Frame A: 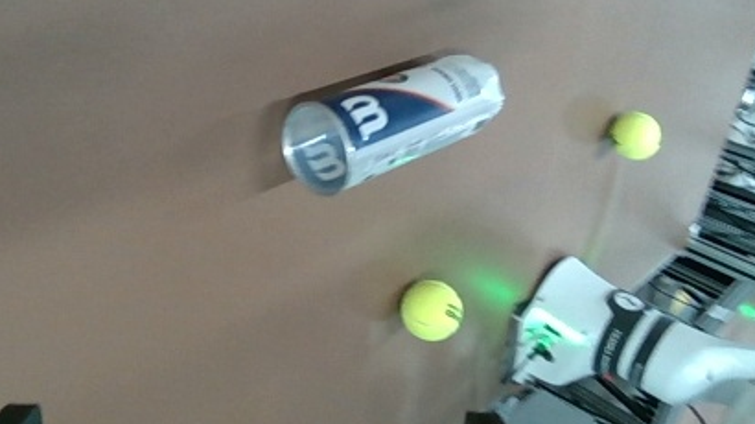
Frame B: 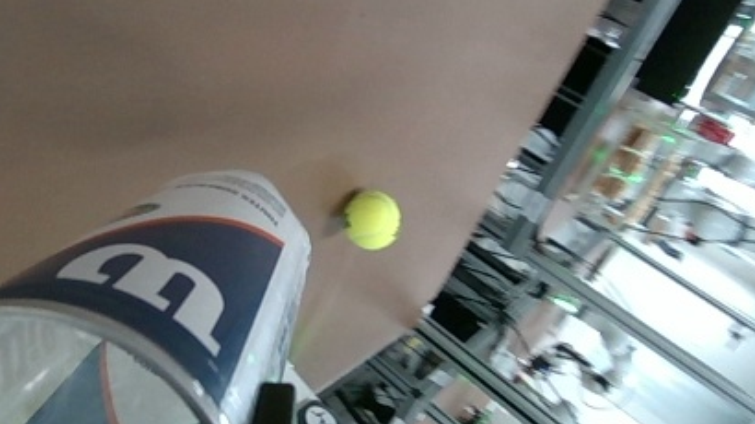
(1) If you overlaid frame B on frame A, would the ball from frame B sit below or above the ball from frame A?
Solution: Above.
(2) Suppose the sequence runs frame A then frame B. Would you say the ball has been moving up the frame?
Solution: Yes.
